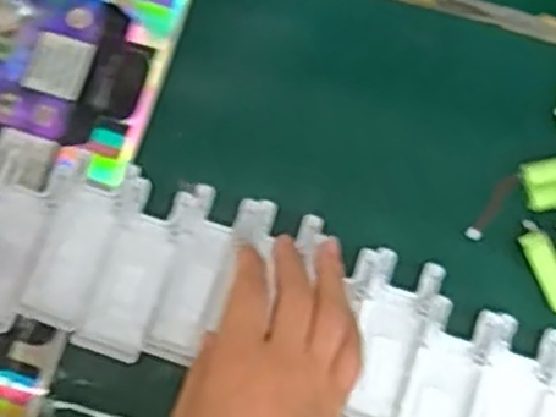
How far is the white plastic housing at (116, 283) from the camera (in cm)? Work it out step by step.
Opposite edges: (147, 181), (91, 351)
Actual span ~ 10.7 cm
Span in the image = sqrt((147 - 91)**2 + (351 - 181)**2) = 179 px
Focal length ~ 890 px
Distance = focal length * actual span / span in the image = 890 * 10.7 / 179 = 53.2 cm
